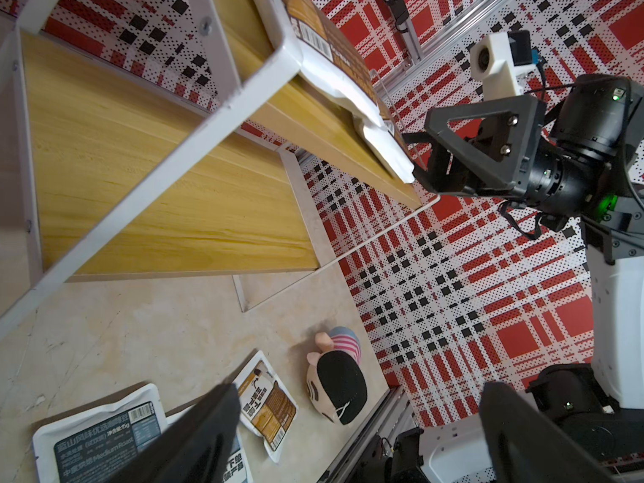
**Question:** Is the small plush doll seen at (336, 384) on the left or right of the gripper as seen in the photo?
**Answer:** Left

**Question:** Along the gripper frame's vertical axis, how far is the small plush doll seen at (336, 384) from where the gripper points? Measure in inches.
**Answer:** Down by 13.1in

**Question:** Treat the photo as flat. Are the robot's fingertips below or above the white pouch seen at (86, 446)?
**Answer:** Above

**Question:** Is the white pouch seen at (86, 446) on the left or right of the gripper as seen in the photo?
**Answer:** Left

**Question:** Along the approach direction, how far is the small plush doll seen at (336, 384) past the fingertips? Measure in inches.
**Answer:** ~10.1in

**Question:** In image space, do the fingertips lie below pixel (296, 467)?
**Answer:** No

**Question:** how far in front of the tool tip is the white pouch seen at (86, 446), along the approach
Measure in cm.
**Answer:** ~8.5cm

